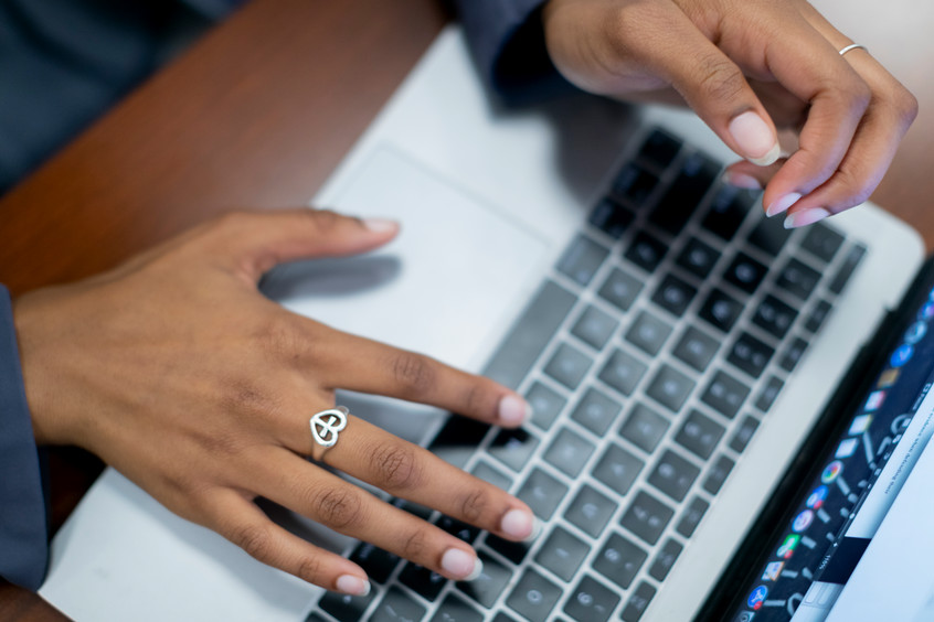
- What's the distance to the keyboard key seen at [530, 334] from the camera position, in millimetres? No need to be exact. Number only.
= 399
